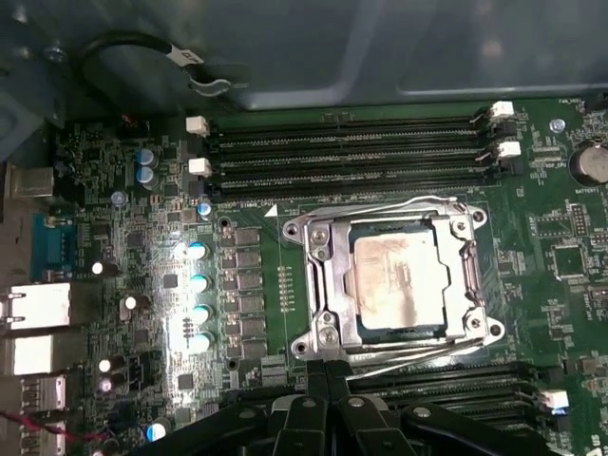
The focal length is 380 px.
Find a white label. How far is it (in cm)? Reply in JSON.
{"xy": [184, 57], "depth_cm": 15.0}
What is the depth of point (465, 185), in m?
0.190
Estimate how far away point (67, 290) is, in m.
0.146
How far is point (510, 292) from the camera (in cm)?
18.5
